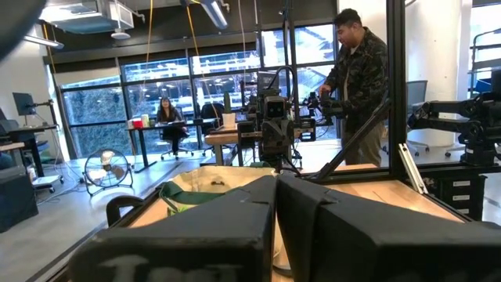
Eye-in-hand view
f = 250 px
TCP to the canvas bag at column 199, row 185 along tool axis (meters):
0.34
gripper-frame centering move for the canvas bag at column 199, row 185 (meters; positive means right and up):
[-0.11, -0.19]
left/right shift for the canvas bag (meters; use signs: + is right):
-0.11
